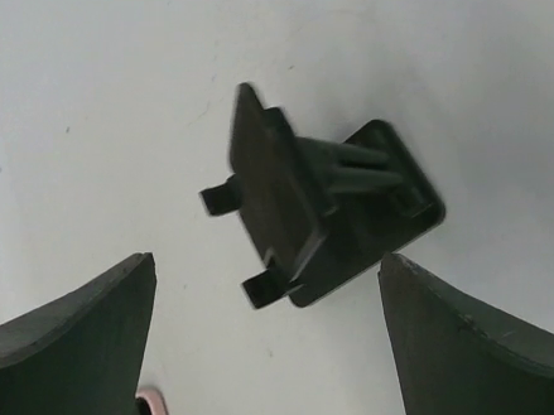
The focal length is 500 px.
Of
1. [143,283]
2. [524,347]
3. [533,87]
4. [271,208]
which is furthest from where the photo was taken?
[533,87]

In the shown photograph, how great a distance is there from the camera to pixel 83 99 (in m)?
0.473

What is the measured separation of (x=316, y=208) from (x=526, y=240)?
5.08 inches

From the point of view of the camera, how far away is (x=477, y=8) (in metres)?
0.257

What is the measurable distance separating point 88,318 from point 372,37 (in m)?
0.251

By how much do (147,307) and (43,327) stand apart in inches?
2.02

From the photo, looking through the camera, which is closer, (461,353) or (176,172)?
(461,353)

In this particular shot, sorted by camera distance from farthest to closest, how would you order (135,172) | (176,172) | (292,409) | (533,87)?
(135,172) → (176,172) → (292,409) → (533,87)

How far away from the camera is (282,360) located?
13.16 inches

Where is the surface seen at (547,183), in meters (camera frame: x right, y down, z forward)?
(0.131, -0.012, 0.239)

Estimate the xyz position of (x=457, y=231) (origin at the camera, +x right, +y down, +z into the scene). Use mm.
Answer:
(96, 13, 265)

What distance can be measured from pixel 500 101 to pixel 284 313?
0.605 ft

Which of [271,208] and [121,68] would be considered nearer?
[271,208]

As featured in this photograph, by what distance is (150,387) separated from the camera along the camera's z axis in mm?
416

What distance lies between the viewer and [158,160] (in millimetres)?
408

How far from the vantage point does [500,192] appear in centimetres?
25.1

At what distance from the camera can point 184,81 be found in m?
0.390

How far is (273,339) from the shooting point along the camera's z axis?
13.33 inches

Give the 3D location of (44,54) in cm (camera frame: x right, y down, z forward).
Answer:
(-24.7, -16.2, 51.7)

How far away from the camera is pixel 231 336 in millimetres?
361

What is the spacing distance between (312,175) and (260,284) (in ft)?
0.253

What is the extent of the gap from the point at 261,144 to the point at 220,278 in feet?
0.637
